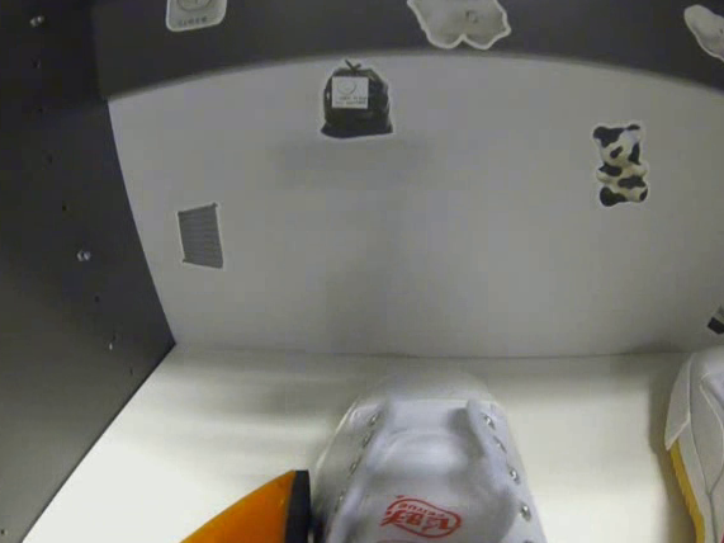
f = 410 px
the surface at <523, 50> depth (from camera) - 16 cm.
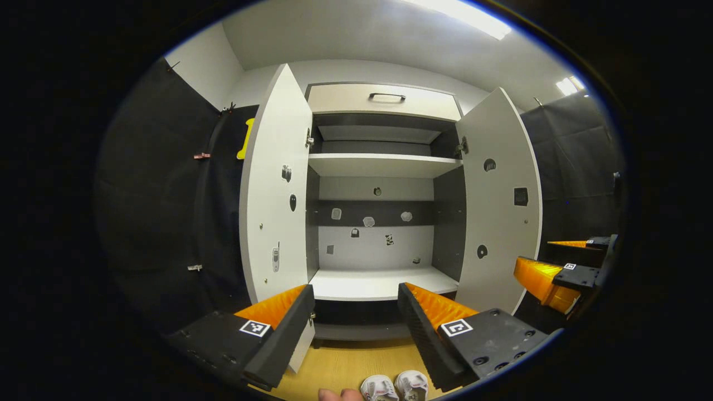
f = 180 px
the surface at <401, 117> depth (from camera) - 49 cm.
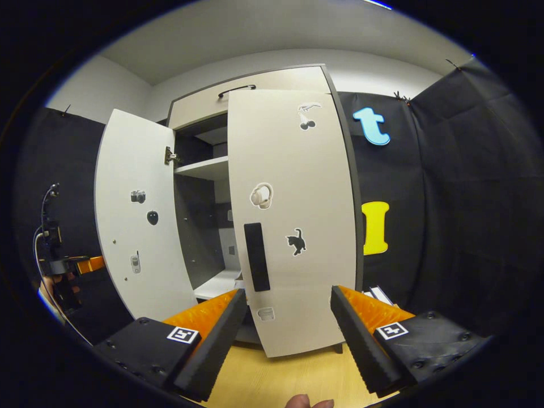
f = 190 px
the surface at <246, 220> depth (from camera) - 35 cm.
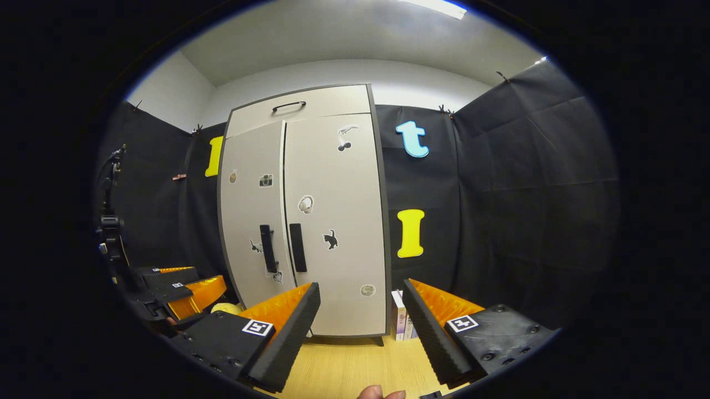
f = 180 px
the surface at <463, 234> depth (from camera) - 97 cm.
